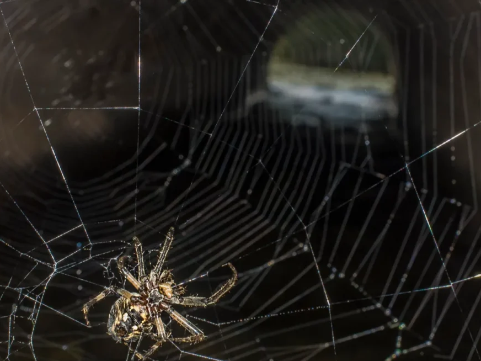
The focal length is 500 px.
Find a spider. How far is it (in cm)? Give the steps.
Position in the image: (154, 301)
Opposite edges: (86, 324), (237, 274)
Apparent size = √((237 - 86)² + (324 - 274)²) = 159 px
Real size ≈ 2.8 cm
Depth = focal length · real size / apparent size = 500 · 2.8 / 159 = 8.8 cm
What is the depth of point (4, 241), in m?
0.085
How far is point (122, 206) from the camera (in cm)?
8.8
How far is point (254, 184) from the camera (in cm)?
8.9
